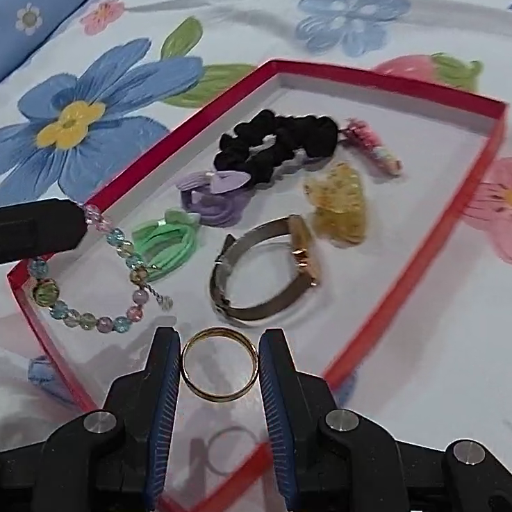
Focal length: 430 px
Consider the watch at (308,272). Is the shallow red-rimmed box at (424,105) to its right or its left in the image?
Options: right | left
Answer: right
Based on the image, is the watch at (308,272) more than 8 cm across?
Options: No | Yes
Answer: No
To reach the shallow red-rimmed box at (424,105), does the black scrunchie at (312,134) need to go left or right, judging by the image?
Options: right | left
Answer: right
